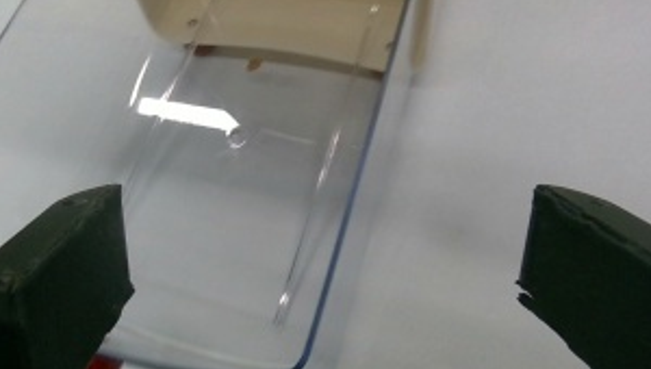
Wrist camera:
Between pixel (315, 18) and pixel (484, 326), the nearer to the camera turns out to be pixel (484, 326).
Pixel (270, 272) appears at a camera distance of 17.0 cm.
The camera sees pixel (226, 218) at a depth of 18.4 cm.
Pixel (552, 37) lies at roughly 22.1 cm from the camera.
